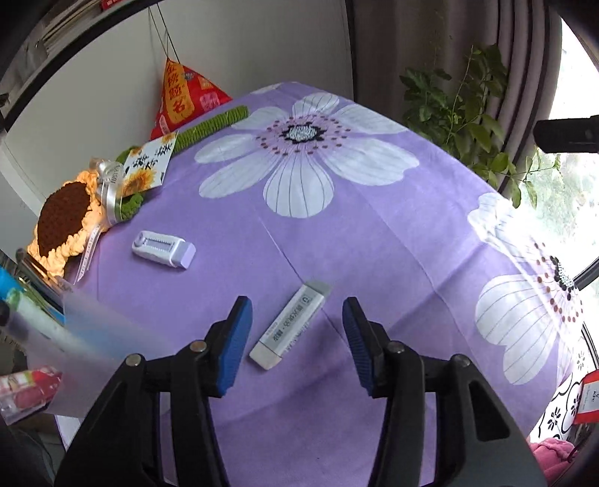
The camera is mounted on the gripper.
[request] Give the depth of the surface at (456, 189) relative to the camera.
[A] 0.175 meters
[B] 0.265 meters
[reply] [A]
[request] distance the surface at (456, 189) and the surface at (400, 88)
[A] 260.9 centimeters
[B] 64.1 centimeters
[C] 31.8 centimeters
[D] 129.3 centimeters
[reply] [B]
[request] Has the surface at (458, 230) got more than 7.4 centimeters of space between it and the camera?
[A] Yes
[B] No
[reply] [A]
